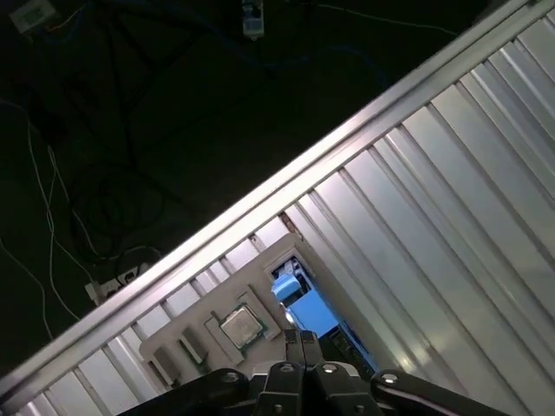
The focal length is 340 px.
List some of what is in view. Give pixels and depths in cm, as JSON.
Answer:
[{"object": "holder", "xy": [195, 342], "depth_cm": 34.6}, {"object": "disk", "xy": [303, 308], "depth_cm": 20.7}]

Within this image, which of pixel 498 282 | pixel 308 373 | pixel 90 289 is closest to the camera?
pixel 308 373

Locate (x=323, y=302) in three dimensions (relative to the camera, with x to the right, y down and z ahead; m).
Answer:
(0.028, 0.055, 0.209)

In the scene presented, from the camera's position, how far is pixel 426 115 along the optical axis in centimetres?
37.0

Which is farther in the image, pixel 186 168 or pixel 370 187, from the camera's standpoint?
pixel 186 168

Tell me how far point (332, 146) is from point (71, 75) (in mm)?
1243

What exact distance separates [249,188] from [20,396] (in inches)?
35.59

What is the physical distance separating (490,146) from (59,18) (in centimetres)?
148.1

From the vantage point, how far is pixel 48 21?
1.215 meters

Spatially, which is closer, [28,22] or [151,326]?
[151,326]

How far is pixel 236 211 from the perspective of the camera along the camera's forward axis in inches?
14.51

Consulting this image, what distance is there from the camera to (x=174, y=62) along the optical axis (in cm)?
121.4

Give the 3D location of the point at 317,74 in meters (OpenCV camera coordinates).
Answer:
(0.143, -0.493, 1.215)

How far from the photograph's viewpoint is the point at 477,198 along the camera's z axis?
365mm

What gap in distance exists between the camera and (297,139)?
3.968 feet

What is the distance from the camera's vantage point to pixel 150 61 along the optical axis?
1209 mm

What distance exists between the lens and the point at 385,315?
36.2cm

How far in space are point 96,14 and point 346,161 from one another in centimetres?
88.7
